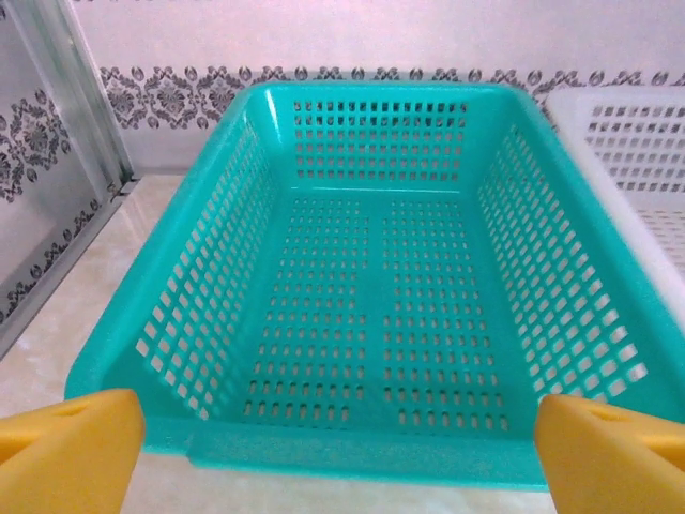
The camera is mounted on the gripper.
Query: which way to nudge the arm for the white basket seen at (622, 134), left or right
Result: Right.
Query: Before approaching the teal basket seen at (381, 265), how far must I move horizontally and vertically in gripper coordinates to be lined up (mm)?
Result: Right by 37 millimeters, down by 90 millimeters.
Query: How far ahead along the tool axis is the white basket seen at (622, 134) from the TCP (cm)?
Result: 33.1 centimeters.
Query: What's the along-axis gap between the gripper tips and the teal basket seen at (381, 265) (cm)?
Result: 25.4 centimeters.
